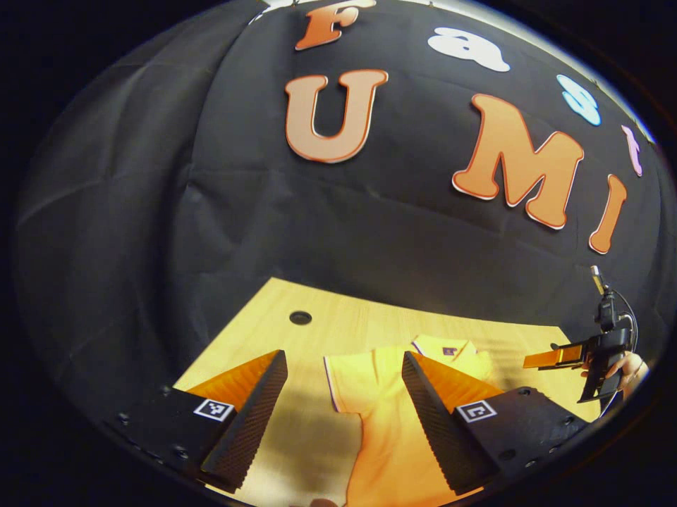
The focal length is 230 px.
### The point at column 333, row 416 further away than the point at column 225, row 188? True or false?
False.

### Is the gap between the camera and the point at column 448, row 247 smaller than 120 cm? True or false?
True.

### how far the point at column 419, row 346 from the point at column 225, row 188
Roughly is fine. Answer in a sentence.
From the point at column 419, row 346 to the point at column 225, row 188 it is 67 cm.

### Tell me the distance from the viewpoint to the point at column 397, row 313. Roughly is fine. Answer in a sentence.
From the viewpoint of this photo, the point at column 397, row 313 is 56 cm away.

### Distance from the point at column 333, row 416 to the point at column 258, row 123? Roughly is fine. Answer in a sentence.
The vector from the point at column 258, row 123 to the point at column 333, row 416 has a length of 74 cm.

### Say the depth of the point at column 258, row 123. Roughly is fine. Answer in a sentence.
In camera coordinates, the point at column 258, row 123 has a depth of 48 cm.

